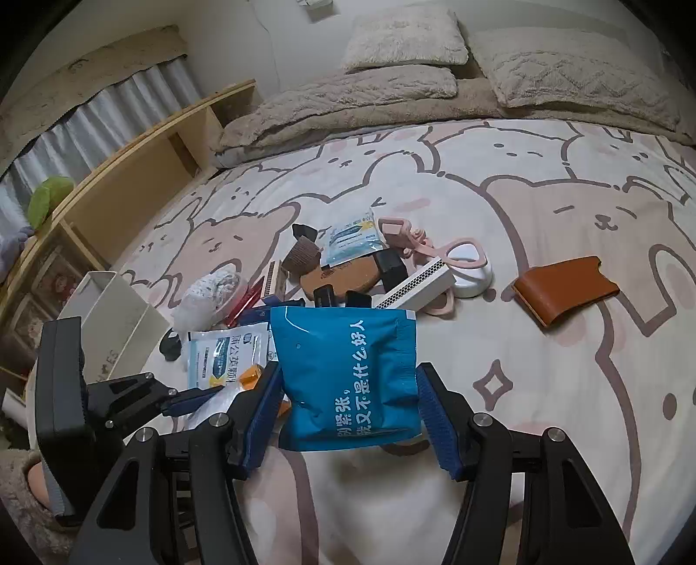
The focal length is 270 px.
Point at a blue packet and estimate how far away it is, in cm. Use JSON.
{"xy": [346, 361], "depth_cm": 10.5}
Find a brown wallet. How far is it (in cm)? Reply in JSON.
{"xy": [554, 289], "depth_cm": 16.3}
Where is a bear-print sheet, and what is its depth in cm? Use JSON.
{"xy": [542, 191], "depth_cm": 25.7}
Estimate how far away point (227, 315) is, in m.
0.300
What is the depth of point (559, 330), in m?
0.156
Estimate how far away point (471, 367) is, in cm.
16.8
